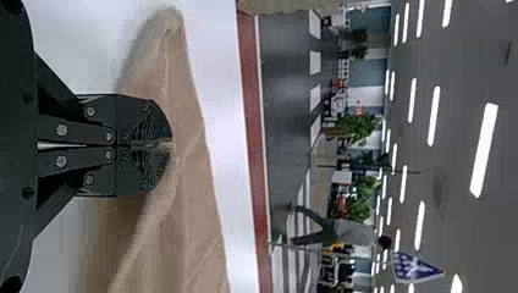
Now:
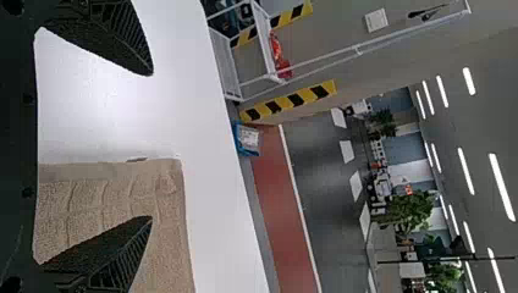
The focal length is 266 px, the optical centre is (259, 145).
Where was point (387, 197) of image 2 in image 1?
[340, 113]
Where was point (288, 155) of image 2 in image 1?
[259, 51]
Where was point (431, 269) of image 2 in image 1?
[357, 178]
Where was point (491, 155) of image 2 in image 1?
[437, 88]
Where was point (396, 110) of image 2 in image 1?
[372, 31]
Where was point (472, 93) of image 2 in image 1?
[444, 25]
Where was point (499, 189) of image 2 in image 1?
[430, 119]
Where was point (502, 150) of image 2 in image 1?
[446, 85]
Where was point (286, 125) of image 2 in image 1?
[263, 18]
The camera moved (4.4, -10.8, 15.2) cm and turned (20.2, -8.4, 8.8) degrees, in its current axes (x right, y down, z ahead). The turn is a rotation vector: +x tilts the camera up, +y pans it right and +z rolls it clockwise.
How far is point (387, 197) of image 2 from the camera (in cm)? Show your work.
In image 1: (340, 113)
Lens distortion: small
With the camera's turn undone = (340, 113) rotated by (-20.2, 8.4, -8.8) degrees = (388, 192)
Shift in y = 192 - 197 = -5 px, too small to triangulate
Depth ≈ 847.0 cm
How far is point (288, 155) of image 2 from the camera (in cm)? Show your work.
In image 1: (259, 51)
Lens distortion: small
With the camera's turn undone = (259, 51) rotated by (-20.2, 8.4, -8.8) degrees = (291, 146)
Shift in y = 146 - 155 = -9 px, too small to triangulate
Depth ≈ 305.9 cm
